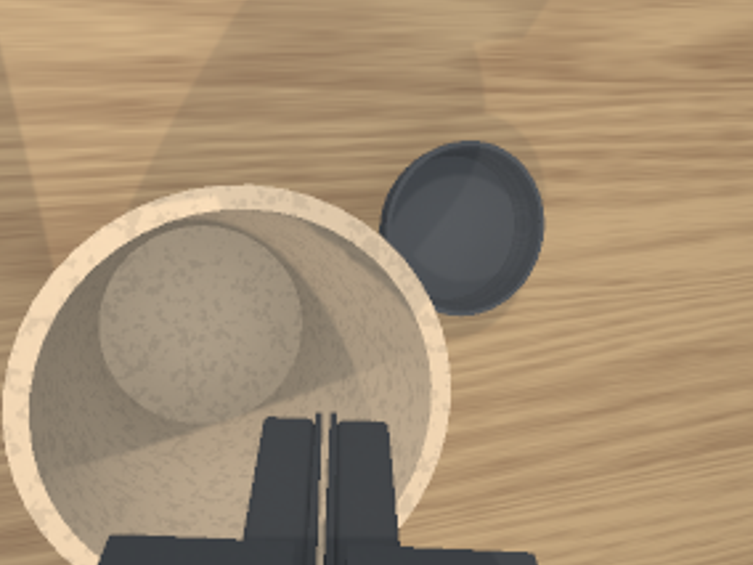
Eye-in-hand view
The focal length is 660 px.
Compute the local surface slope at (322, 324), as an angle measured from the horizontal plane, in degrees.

84 degrees

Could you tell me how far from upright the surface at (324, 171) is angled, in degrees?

90 degrees

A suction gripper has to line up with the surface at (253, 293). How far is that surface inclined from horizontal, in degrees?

0 degrees

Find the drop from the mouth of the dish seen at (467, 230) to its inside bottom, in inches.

0.5 inches

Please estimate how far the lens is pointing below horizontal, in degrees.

69 degrees

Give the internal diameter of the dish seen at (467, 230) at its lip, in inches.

2.0 inches

